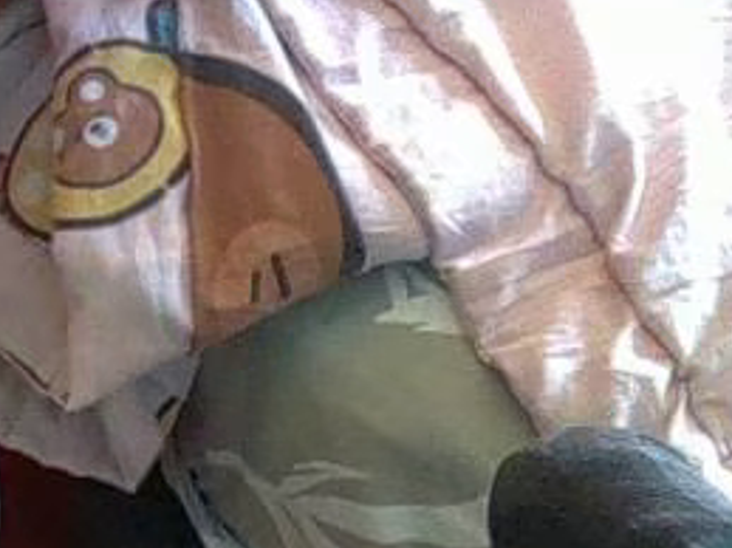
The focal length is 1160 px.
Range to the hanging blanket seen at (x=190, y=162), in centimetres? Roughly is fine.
around 42 centimetres
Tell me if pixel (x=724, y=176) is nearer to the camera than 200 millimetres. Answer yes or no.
no
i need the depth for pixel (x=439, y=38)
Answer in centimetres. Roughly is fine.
around 46 centimetres
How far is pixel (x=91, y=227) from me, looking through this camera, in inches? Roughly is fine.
around 16 inches
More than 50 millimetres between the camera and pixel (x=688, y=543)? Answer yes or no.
yes
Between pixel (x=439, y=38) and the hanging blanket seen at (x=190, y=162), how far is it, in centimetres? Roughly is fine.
around 11 centimetres
